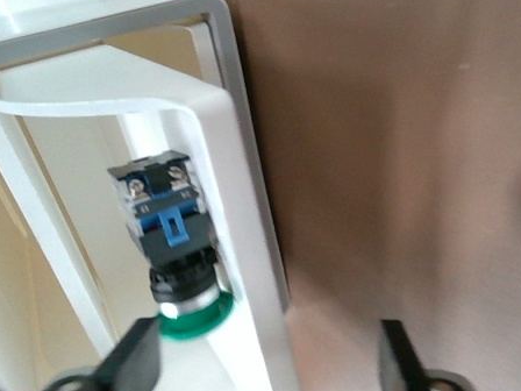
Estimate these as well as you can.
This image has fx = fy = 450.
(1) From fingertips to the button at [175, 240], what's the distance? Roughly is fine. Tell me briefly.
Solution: About 6 centimeters.
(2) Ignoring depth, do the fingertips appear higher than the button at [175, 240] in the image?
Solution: No.
